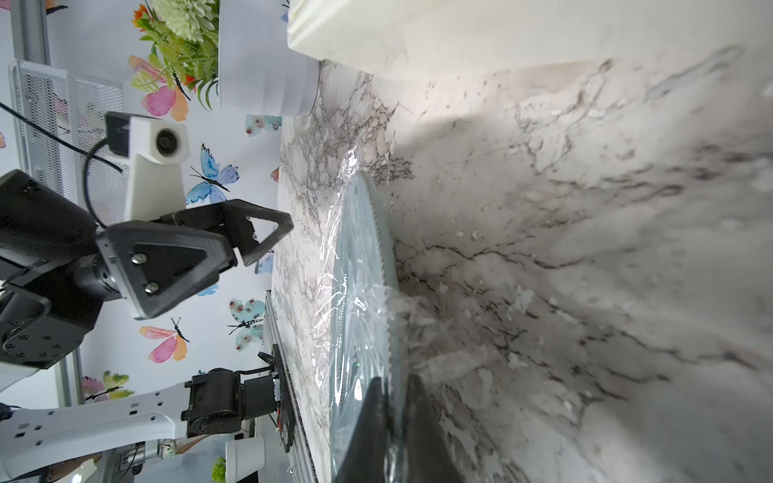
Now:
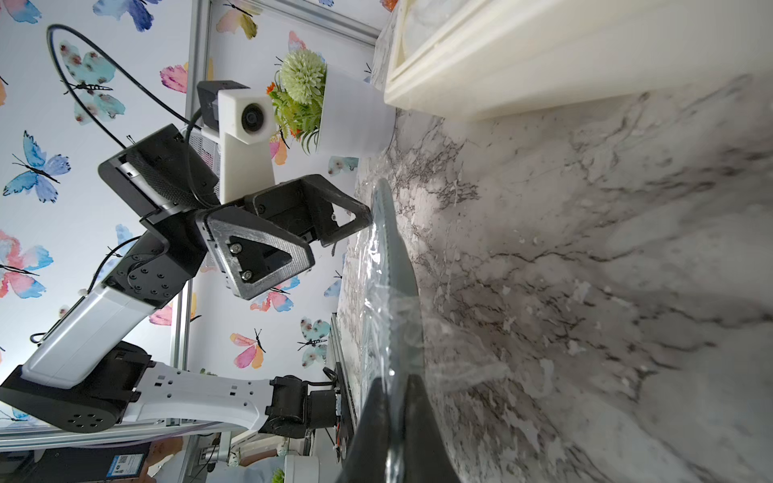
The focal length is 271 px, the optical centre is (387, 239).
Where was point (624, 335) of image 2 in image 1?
[568, 355]
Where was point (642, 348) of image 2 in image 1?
[587, 372]
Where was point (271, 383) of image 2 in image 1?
[187, 385]
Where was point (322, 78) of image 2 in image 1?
[214, 6]
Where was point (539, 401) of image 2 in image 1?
[477, 412]
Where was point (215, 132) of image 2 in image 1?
moved
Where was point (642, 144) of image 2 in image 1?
[600, 128]
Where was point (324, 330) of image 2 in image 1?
[258, 310]
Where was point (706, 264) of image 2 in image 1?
[666, 285]
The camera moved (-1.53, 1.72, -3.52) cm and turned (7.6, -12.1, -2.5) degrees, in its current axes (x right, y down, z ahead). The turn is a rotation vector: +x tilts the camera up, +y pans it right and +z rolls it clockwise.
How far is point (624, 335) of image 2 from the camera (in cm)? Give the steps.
Same point in image 1: (568, 355)
Lens distortion: small, but non-square pixels can throw off triangulation
Estimated depth ≈ 11.1 cm
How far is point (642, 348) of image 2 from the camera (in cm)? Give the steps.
Same point in image 1: (587, 372)
Lens distortion: small, but non-square pixels can throw off triangulation
Estimated depth ≈ 10.5 cm
